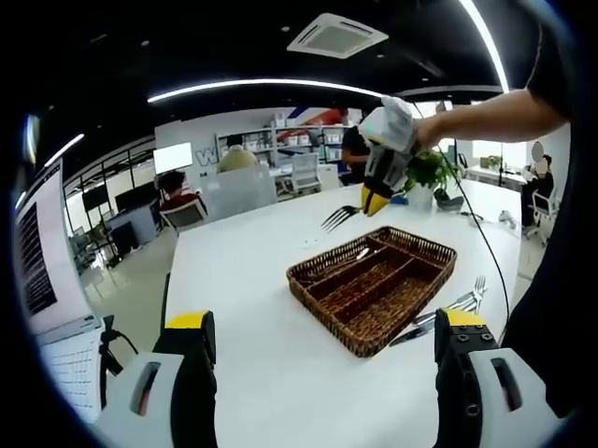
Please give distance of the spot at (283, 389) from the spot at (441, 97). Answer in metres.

Estimated: 6.277 m.

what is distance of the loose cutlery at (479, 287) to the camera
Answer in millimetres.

About 329 mm from the camera.

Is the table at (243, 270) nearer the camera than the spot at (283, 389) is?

no

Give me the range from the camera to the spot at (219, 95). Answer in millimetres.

It's roughly 3642 mm from the lens.

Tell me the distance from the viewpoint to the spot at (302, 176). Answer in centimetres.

The spot at (302, 176) sits about 293.0 cm away.

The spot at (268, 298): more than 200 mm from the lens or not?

yes

